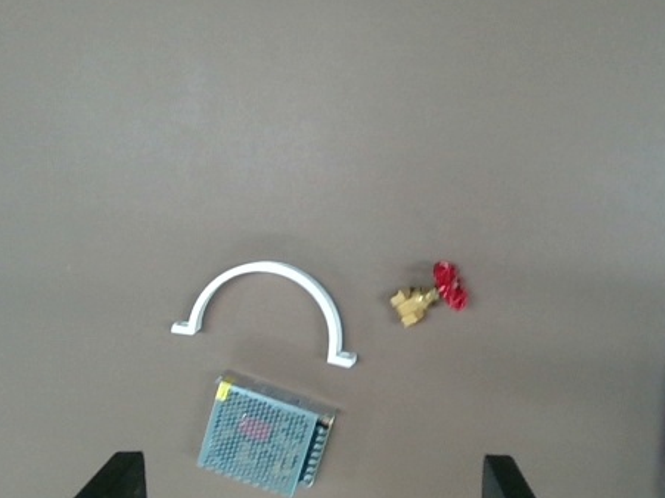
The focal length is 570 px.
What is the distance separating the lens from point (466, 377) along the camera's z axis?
600 mm

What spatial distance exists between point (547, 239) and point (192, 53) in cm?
41.8

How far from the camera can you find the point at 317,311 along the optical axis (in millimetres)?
618

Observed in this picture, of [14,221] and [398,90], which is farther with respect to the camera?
[14,221]

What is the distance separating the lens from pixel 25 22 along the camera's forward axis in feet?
2.085

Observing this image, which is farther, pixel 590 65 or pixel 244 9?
pixel 244 9

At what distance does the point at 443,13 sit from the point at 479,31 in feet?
0.134

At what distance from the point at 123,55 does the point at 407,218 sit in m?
0.351

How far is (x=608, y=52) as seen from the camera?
0.556 m

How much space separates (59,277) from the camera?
2.149ft

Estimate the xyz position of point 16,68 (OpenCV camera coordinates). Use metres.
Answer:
(-0.346, -0.198, 0.641)

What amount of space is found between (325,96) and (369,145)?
0.223 ft

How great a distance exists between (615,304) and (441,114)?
0.264 meters

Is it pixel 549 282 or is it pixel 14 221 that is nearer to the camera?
pixel 549 282

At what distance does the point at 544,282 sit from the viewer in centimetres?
58.2

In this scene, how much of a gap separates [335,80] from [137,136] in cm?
22.3

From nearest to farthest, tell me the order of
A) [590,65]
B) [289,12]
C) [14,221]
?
[590,65] < [289,12] < [14,221]

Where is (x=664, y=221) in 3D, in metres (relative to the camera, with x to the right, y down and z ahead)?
(0.333, -0.027, 0.561)

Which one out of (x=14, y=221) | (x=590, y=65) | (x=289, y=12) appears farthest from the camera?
(x=14, y=221)

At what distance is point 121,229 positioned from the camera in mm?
640

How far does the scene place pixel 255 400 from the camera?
0.595 meters

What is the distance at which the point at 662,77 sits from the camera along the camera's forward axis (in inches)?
21.69

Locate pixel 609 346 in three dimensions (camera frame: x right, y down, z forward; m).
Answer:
(0.287, 0.102, 0.578)
